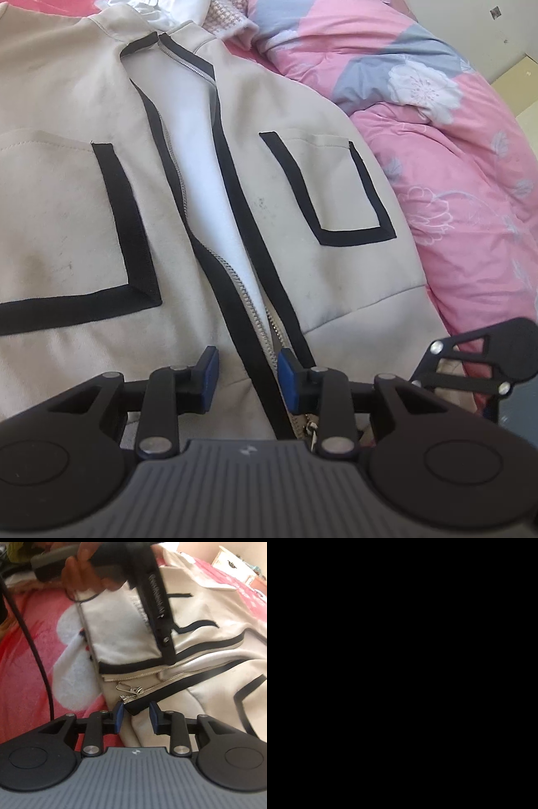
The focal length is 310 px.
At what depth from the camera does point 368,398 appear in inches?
3.44

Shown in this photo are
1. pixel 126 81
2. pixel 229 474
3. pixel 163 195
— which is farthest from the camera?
pixel 126 81

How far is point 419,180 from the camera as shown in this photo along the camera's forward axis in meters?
0.413

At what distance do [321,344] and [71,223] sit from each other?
0.170 meters

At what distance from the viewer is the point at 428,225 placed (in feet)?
1.317

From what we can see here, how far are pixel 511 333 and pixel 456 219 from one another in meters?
0.293

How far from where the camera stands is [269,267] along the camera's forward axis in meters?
0.202

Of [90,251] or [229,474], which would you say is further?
[90,251]

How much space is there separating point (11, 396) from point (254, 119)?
0.916ft

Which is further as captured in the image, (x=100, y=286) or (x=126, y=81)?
(x=126, y=81)

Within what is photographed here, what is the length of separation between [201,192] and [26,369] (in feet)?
0.517

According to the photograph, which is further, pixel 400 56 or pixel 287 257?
pixel 400 56

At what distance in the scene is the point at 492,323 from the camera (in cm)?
34.7

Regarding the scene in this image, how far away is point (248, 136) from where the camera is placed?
0.250 m

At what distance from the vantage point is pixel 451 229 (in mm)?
381

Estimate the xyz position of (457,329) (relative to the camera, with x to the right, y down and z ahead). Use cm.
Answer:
(27.0, 8.1, 37.6)

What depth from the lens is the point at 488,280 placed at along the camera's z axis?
353 mm

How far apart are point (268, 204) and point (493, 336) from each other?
0.176 meters

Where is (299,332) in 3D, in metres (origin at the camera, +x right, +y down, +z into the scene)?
(0.020, 0.039, 0.192)

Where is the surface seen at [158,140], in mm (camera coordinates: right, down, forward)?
(-82, -97, 208)

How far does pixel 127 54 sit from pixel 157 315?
0.988 ft

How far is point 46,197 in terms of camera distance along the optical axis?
13.7 cm

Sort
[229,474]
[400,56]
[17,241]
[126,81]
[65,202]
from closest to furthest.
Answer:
1. [229,474]
2. [17,241]
3. [65,202]
4. [126,81]
5. [400,56]
